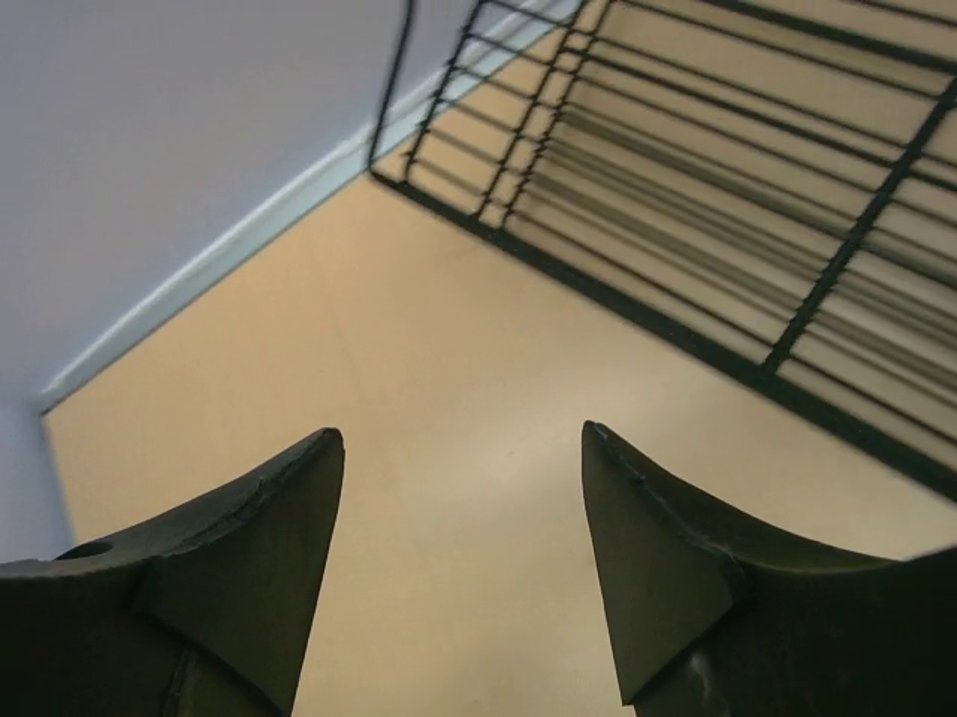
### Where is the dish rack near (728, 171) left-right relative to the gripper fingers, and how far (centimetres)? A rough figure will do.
Right: 17 centimeters

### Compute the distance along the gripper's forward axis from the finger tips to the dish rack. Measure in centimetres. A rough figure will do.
Approx. 26 centimeters

